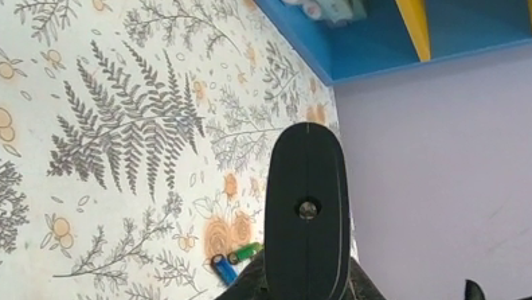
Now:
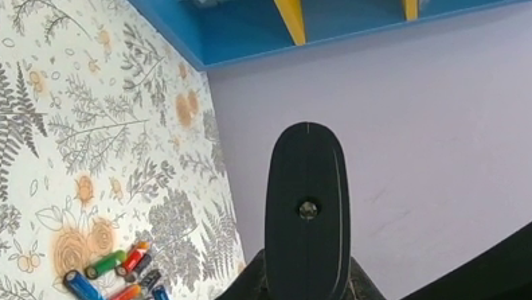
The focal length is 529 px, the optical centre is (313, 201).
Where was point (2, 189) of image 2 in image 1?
[170, 178]
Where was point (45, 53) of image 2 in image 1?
[206, 66]
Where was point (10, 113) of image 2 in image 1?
[178, 116]
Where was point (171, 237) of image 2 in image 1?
hidden
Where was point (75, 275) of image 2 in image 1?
[221, 258]
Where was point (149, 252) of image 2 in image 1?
hidden
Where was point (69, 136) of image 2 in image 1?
[220, 138]
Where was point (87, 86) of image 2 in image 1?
[236, 96]
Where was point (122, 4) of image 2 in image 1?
[266, 24]
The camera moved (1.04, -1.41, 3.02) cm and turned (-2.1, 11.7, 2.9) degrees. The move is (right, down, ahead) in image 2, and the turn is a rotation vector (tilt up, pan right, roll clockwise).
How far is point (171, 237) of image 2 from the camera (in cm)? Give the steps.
Match in image 1: hidden, so can't triangulate
Estimated depth ≈ 51.1 cm
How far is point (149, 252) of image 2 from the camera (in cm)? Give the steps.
Match in image 1: hidden, so can't triangulate
Estimated depth ≈ 45.3 cm
